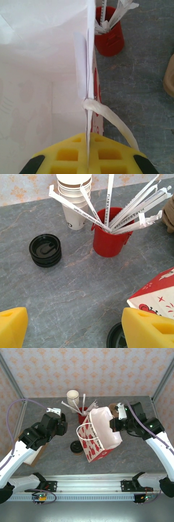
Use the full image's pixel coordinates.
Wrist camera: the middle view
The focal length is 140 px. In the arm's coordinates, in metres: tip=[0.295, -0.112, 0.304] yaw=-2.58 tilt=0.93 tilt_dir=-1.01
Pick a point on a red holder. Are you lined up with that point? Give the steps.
Red holder: at (109, 237)
Where the gripper would land if it went straight down: (76, 329)
Error right in the picture ≈ 0.087 m
Error up in the picture ≈ 0.202 m
Picture right, in the arm's axes = (cos(yaw), sin(yaw)) = (cos(-2.58), sin(-2.58)) = (-0.846, -0.533)
Picture up, in the arm's axes = (-sin(yaw), cos(yaw)) = (0.533, -0.846)
Move = error right × picture right + error up × picture up = 0.087 × (-0.846, -0.533) + 0.202 × (0.533, -0.846) = (0.034, -0.217) m
Target = tip + move = (0.295, -0.112) + (0.034, -0.217) = (0.329, -0.329) m
Distance to move = √(0.034² + (-0.217)²) = 0.220 m
Lined up (within 0.02 m)? 0.220 ≥ 0.02, so no
